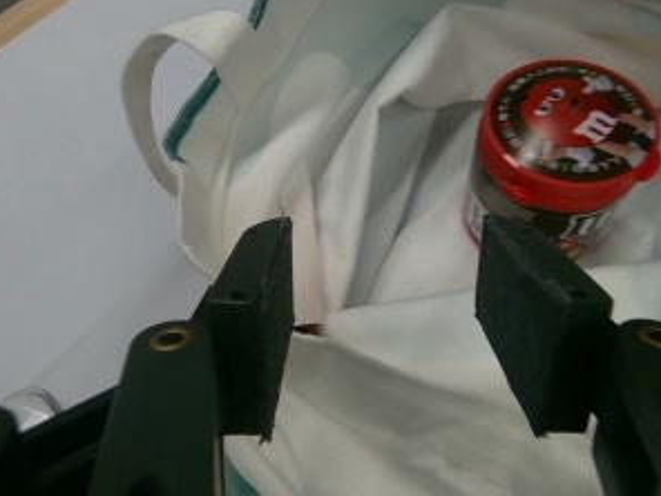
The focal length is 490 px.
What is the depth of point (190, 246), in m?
0.157
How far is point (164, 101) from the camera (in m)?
0.316
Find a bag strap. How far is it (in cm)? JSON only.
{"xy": [211, 32], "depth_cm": 17.3}
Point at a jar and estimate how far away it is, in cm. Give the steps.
Location: (568, 124)
Edge pixels: (477, 142), (658, 171)
Apparent size = sqrt((658 - 477)^2 + (171 - 142)^2) = 183 px
Physical size ≈ 6.5 cm
Depth = focal length * physical size / apparent size = 490 * 6.5 / 183 = 17.4 cm
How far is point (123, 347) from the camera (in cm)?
23.5
